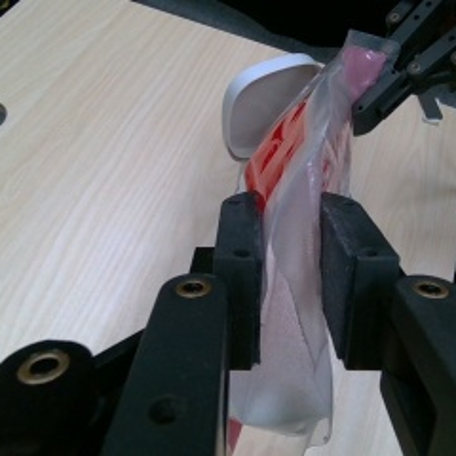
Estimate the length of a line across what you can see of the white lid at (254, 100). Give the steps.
True span ≈ 7.0 cm
Opposite edges: (225, 138), (292, 53)
Span in the image = √((292 - 225)² + (138 - 53)²) = 108 px
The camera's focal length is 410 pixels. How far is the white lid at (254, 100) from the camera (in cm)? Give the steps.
Distance = focal length × true span / span in the image = 410 × 7.0 / 108 = 26.6 cm
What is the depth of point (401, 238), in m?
0.415
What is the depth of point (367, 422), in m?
0.329
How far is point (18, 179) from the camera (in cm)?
40.3
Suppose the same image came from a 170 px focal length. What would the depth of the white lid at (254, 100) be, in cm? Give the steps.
Distance = focal length × true span / span in the image = 170 × 7.0 / 108 = 11.0 cm
